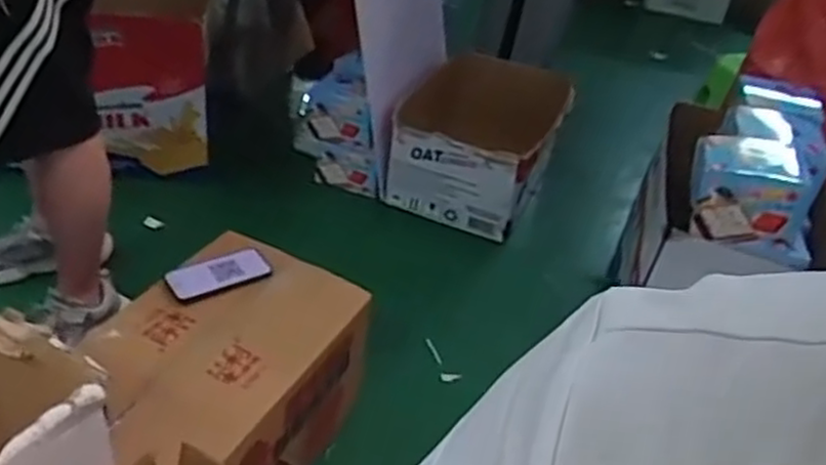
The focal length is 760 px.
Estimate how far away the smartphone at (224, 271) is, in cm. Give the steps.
Edges: (169, 288), (265, 259)
Physical size across the view: about 16.2 cm
Size in the image = sqrt((265 - 169)^2 + (288 - 259)^2) = 100 px
Distance = focal length * physical size / size in the image = 760 * 16.2 / 100 = 123.1 cm
